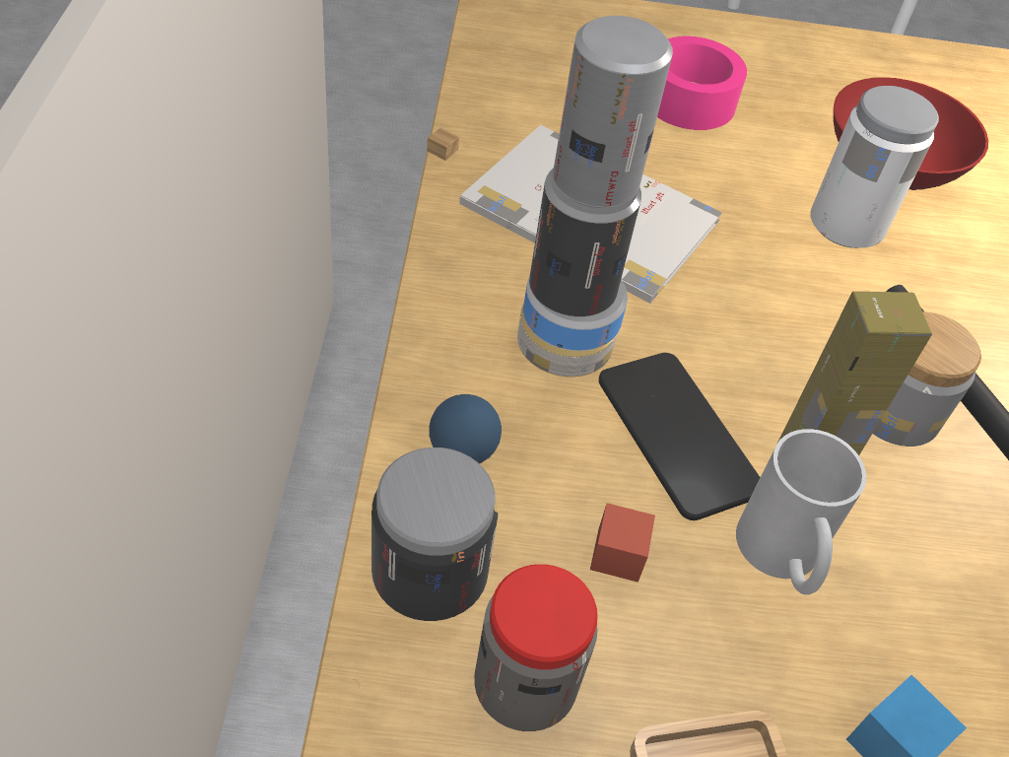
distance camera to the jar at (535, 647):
63.0 cm
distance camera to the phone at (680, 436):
87.1 cm
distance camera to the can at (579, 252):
80.1 cm
